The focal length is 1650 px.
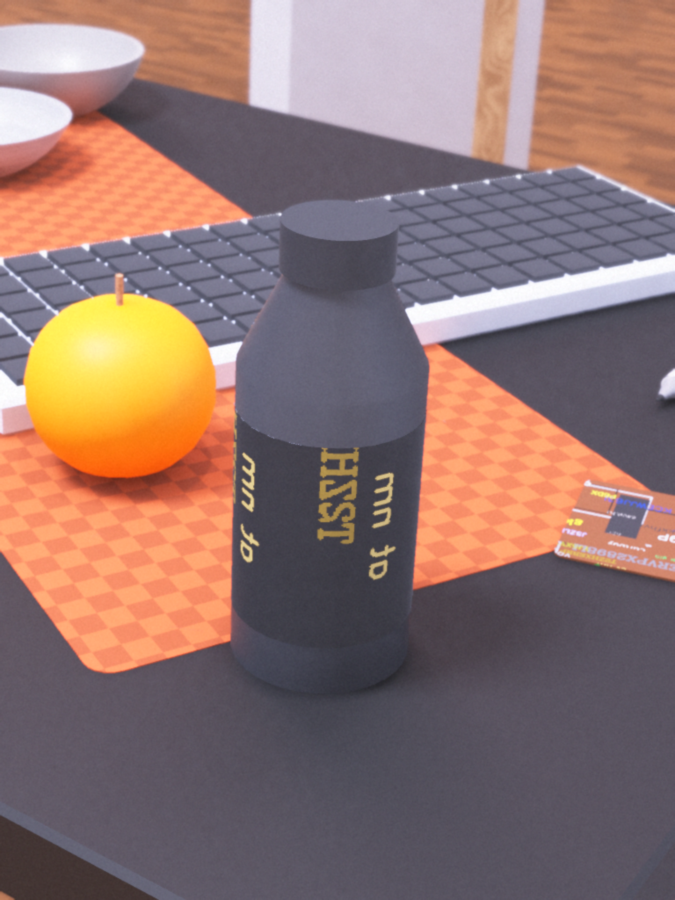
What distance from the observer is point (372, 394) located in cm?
41.1

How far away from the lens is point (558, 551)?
521mm

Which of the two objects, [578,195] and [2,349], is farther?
[578,195]

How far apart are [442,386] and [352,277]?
0.226 m

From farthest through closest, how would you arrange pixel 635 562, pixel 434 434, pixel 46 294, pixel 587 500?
pixel 46 294 > pixel 434 434 > pixel 587 500 > pixel 635 562

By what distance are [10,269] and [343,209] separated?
286mm

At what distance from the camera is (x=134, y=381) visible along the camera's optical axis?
1.696ft

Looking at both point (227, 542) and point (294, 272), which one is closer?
point (294, 272)

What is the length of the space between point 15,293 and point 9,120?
24.2 centimetres

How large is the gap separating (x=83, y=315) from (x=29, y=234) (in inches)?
9.29

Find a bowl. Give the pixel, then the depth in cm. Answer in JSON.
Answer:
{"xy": [68, 55], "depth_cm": 95.9}

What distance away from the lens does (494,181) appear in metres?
0.794

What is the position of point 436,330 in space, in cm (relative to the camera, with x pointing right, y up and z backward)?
(3.9, 4.8, -65.6)

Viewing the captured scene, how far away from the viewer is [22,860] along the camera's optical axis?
0.405 metres

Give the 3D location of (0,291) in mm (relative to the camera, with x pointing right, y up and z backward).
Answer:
(-132, 62, -646)

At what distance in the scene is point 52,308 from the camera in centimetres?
63.9

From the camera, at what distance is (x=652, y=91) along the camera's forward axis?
374.7 centimetres

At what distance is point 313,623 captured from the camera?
439mm
